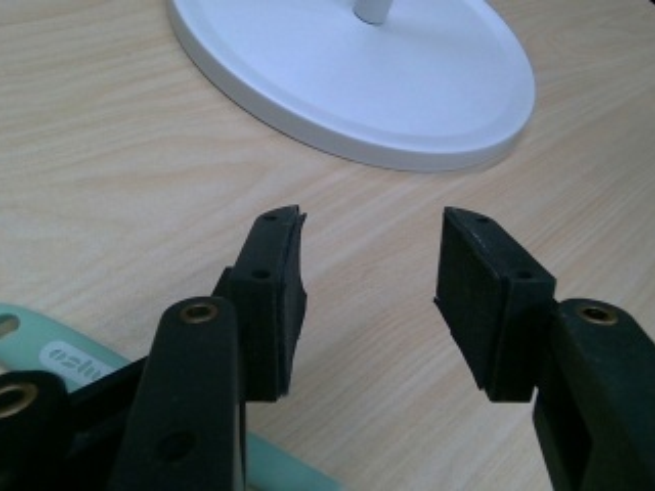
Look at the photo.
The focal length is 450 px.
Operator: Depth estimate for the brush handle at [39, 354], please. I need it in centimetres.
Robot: 11.6
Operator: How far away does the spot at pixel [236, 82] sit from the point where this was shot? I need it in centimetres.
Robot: 18.8
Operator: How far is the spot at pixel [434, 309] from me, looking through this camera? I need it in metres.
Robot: 0.165
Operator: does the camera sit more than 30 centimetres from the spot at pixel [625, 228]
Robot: no
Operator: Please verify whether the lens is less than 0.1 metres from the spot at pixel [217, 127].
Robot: no
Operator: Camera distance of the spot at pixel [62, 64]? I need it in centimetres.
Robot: 17.9
